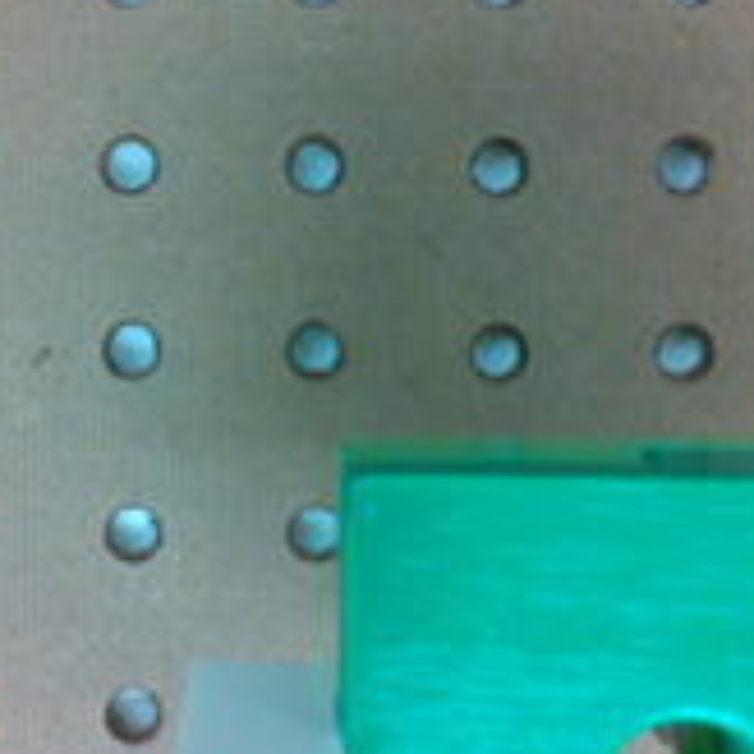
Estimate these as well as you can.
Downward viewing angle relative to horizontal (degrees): 84 deg
